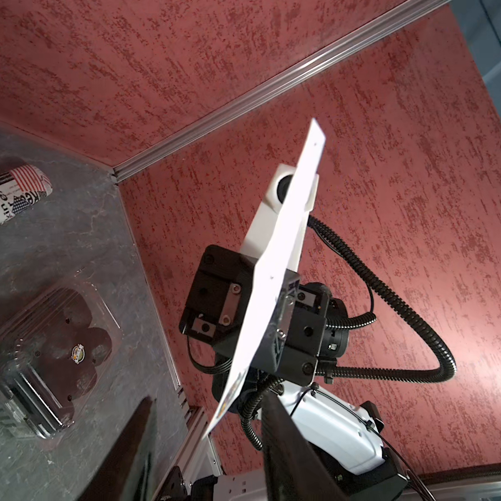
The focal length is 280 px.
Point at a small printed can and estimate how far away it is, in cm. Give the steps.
Position in the image: (8, 193)
Opposite edges: (0, 175), (17, 213)
Apparent size = √((17 − 0)² + (213 − 175)²) = 42 px
Actual size ≈ 6.2 cm
Distance = focal length × actual size / apparent size = 280 × 6.2 / 42 = 41.3 cm
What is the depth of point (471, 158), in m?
0.651
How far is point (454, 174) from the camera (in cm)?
66.2
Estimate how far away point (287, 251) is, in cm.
11.1
